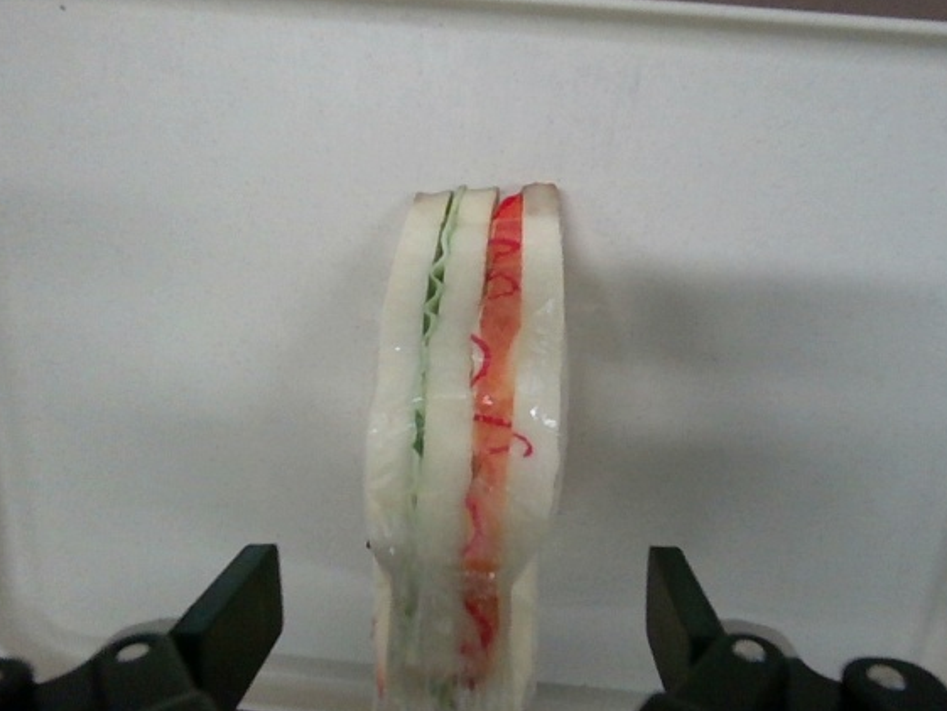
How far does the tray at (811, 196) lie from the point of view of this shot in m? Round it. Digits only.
0.21
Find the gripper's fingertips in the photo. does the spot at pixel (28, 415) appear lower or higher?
higher
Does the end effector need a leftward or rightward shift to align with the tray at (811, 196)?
right
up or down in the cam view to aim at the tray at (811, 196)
up
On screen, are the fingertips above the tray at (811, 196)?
no
